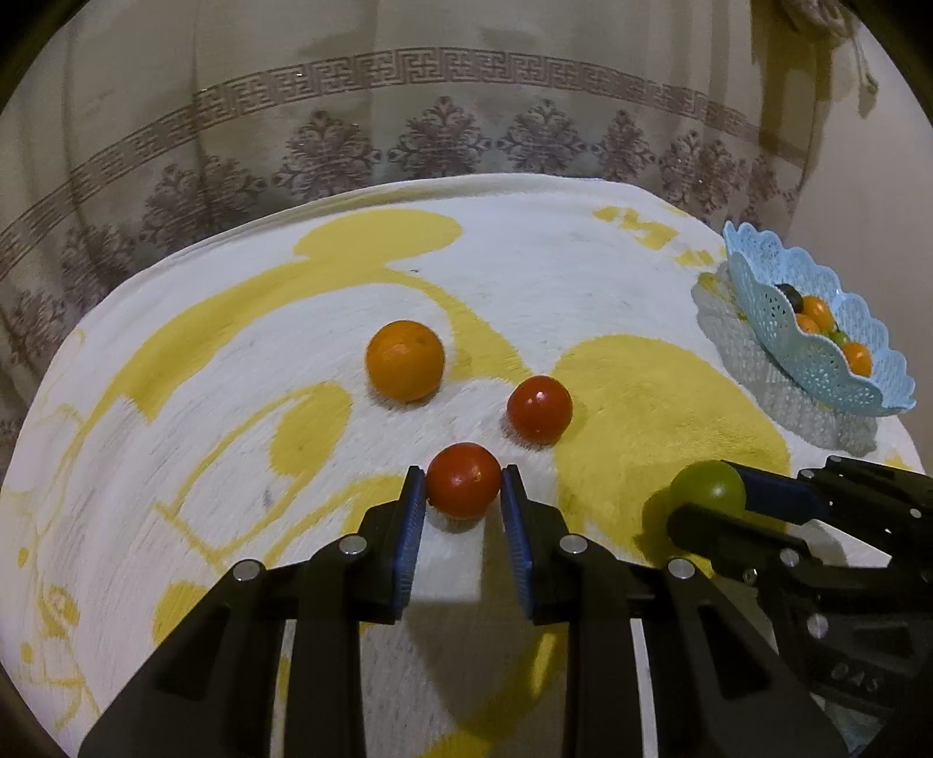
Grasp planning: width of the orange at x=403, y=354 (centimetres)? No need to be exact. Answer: 4 centimetres
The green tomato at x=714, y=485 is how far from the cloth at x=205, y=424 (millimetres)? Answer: 241 millimetres
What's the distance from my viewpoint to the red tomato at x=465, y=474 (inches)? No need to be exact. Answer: 5 inches
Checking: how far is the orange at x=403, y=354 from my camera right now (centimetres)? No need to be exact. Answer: 16 centimetres
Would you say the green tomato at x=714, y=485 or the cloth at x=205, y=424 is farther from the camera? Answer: the cloth
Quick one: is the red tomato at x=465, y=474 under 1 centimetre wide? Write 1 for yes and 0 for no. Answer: 0
